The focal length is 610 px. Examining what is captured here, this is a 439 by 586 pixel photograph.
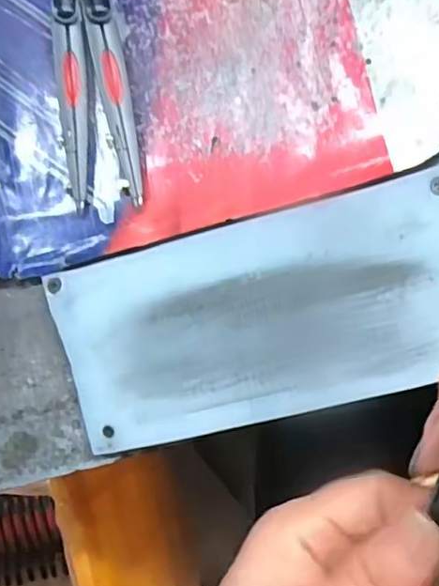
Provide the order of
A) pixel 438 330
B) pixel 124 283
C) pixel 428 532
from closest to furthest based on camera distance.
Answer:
pixel 428 532, pixel 438 330, pixel 124 283

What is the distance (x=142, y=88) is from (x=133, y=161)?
36 millimetres

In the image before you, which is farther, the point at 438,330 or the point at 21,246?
the point at 21,246

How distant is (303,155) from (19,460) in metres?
0.209

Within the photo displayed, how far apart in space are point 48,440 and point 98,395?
41 mm

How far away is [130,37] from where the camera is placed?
1.025 ft

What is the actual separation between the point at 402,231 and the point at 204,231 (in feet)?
0.302

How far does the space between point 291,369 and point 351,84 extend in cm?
13.6

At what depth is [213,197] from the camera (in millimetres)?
296

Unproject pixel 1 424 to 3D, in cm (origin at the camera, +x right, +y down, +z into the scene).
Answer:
(-11.2, 6.8, 31.4)

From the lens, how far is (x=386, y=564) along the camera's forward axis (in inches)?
7.23

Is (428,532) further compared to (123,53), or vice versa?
(123,53)

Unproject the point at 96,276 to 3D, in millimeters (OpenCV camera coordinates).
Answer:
(-60, -7, 302)

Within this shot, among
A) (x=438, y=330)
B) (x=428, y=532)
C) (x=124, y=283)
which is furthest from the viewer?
(x=124, y=283)

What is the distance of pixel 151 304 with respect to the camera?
29.3cm

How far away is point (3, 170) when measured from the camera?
12.71 inches

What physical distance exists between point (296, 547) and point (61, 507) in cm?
30.5

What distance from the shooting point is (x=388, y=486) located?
211mm

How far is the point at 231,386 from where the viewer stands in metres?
0.285

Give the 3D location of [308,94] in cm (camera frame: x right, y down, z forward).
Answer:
(4.2, -9.3, 29.4)

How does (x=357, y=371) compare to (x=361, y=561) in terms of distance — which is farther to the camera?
(x=357, y=371)

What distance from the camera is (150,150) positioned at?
11.99 inches

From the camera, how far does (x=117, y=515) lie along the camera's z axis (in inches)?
22.24
